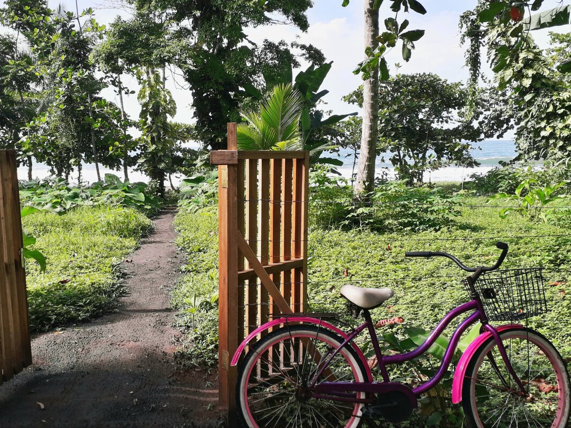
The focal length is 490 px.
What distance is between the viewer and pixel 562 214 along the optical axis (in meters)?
7.22

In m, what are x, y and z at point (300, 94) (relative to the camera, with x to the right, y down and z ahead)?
(0.33, -2.64, 10.92)

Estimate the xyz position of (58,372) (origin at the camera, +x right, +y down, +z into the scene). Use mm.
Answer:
(-1755, 1223, 3788)

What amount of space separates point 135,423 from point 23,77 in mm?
19686

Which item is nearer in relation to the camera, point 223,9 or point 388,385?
point 388,385

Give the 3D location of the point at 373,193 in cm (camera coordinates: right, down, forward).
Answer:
(159, -37, 902)

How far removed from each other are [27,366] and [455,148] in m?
15.9

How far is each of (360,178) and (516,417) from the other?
6608 mm

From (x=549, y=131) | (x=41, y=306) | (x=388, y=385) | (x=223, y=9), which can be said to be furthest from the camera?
(x=223, y=9)

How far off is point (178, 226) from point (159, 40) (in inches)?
317

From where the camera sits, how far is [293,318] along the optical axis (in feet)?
8.91

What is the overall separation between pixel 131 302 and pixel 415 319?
3032 mm

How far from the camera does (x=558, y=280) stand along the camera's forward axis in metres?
5.30

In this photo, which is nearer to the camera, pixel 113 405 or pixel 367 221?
pixel 113 405

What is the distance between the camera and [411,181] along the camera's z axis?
52.6 ft

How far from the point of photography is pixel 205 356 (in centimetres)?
394

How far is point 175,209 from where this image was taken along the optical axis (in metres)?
14.1

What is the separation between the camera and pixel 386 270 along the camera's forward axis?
6.01 meters

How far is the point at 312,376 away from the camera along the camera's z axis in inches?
108

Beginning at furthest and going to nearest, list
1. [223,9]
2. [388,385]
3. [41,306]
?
[223,9]
[41,306]
[388,385]

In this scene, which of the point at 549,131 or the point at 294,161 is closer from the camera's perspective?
the point at 294,161

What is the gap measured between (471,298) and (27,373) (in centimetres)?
327

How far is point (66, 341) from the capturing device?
14.3 feet
